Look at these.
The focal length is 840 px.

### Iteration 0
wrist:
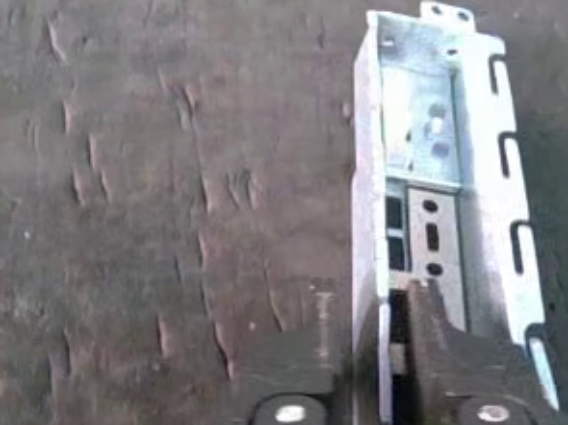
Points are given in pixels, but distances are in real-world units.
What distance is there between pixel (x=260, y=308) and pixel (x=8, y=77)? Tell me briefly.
Straight-line distance, pixel (x=260, y=308) to pixel (x=8, y=77): 82 mm.
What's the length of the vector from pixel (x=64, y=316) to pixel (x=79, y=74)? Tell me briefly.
Straight-line distance, pixel (x=64, y=316) to pixel (x=79, y=74): 66 mm.

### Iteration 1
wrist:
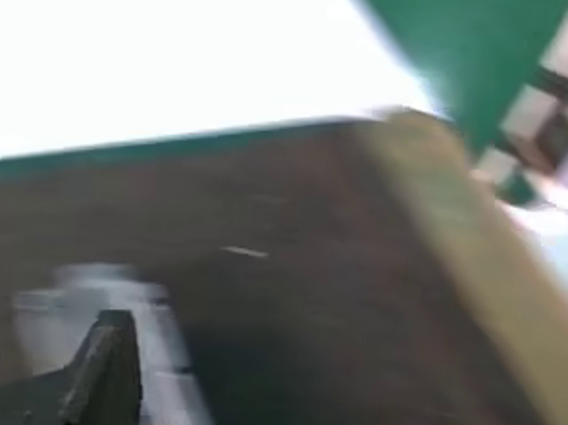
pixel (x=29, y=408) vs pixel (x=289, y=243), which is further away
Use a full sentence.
Looking at pixel (x=29, y=408) and pixel (x=289, y=243), the one further back is pixel (x=289, y=243).
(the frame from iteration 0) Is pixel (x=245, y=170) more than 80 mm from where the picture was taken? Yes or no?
yes
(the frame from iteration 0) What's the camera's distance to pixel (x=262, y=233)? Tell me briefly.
The depth of pixel (x=262, y=233) is 190 mm.
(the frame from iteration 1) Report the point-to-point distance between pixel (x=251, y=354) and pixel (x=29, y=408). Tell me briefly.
Pixel (x=251, y=354) and pixel (x=29, y=408) sit about 152 mm from each other.
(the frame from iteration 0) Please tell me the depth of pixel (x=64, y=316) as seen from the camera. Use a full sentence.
Relative to the camera, pixel (x=64, y=316) sits at a depth of 170 mm.
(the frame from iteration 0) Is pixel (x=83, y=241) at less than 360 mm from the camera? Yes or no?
yes
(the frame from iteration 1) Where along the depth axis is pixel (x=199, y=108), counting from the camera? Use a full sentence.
The distance between the camera and pixel (x=199, y=108) comes out to 513 mm.
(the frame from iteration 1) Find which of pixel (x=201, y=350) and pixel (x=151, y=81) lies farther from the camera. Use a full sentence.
Between pixel (x=201, y=350) and pixel (x=151, y=81), the object deeper in the scene is pixel (x=151, y=81).
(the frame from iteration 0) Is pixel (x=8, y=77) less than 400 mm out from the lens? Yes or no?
yes
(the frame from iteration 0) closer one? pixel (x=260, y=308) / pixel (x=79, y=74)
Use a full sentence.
Measured from the camera, the closer of pixel (x=260, y=308) and pixel (x=79, y=74) is pixel (x=260, y=308).
